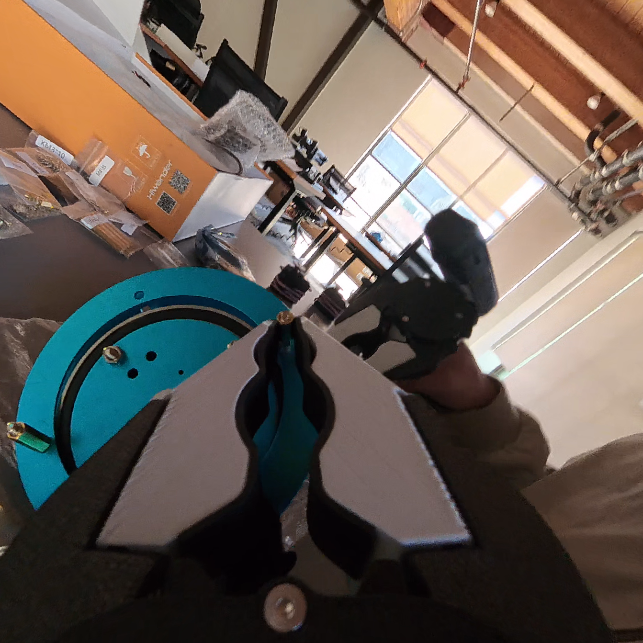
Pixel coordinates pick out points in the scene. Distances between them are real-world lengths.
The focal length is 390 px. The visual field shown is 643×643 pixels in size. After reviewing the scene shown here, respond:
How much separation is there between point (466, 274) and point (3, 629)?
305mm

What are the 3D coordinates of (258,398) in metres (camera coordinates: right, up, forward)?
(-0.017, -0.021, 0.099)

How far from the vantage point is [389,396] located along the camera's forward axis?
9.6 centimetres

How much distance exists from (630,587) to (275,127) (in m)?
0.668

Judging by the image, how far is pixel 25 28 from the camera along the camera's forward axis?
33.9 cm

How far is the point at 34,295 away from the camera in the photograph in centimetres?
21.3

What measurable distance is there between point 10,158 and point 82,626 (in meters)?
0.346

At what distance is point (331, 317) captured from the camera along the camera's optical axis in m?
0.622

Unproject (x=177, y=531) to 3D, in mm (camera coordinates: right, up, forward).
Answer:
(-24, -35, 60)

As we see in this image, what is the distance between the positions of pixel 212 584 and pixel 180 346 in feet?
0.376

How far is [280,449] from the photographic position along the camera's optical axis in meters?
0.140

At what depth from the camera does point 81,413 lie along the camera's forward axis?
5.52 inches

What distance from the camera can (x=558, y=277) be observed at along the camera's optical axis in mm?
5323

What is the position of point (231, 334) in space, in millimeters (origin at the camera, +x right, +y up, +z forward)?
(-39, -7, 158)

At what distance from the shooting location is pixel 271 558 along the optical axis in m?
0.172

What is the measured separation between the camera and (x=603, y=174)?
4.691 m
